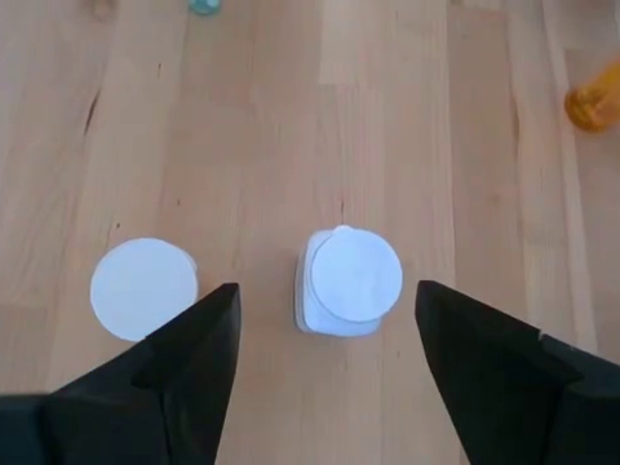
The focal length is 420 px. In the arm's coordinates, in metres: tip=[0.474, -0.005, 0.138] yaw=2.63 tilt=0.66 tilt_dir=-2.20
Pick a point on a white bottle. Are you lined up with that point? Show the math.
White bottle: at (349, 284)
Where the gripper would land if lowered vertically: (301, 324)
Offset right in the image: about 0.017 m
Offset up in the image: about 0.014 m
Image right, in the arm's axes = (cos(yaw), sin(yaw)) = (cos(2.63), sin(2.63)) = (-0.872, 0.490)
Image up, in the arm's axes = (-sin(yaw), cos(yaw)) = (-0.490, -0.872)
Move = offset right * image right + offset up * image up = 0.017 * (-0.872, 0.490) + 0.014 * (-0.490, -0.872) = (-0.022, -0.004) m
Target = tip + move = (0.474, -0.005) + (-0.022, -0.004) = (0.452, -0.009) m
Distance to move = sqrt((-0.022)^2 + (-0.004)^2) = 0.022 m
Lined up (within 0.02 m)? 0.022 >= 0.02, so no
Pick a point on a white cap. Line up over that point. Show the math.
White cap: at (142, 289)
Where the gripper would land if lowered vertically: (301, 324)
Offset right in the image: about -0.070 m
Offset up in the image: about 0.013 m
Image right, in the arm's axes = (cos(yaw), sin(yaw)) = (cos(2.63), sin(2.63)) = (-0.872, 0.490)
Image up, in the arm's axes = (-sin(yaw), cos(yaw)) = (-0.490, -0.872)
Move = offset right * image right + offset up * image up = -0.070 * (-0.872, 0.490) + 0.013 * (-0.490, -0.872) = (0.055, -0.046) m
Target = tip + move = (0.474, -0.005) + (0.055, -0.046) = (0.529, -0.051) m
Distance to move = sqrt(0.055^2 + (-0.046)^2) = 0.072 m
Lined up to begin with (within 0.02 m)? 0.072 >= 0.02, so no
